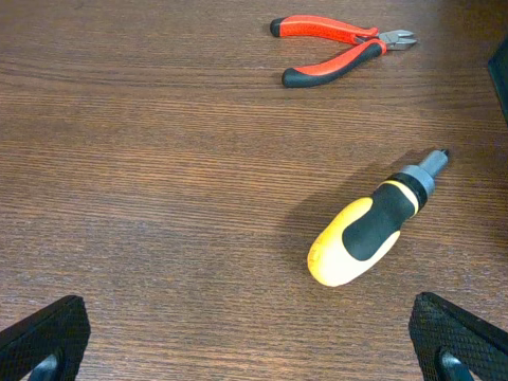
### Give the horizontal offset in the image from the fingertips to the pliers.
From here, 9.0 cm to the right.

### What is the remaining forward travel for the fingers to reach the pliers?
Approx. 20.4 cm.

### Does the screwdriver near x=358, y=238 lie left or right of the jaws?
Should be right.

### My hand camera: how far up or down to the pliers from my aim?
That's 6.0 cm up, gripper frame.

### What's the distance from my viewpoint to the screwdriver?
It's 16.3 cm away.

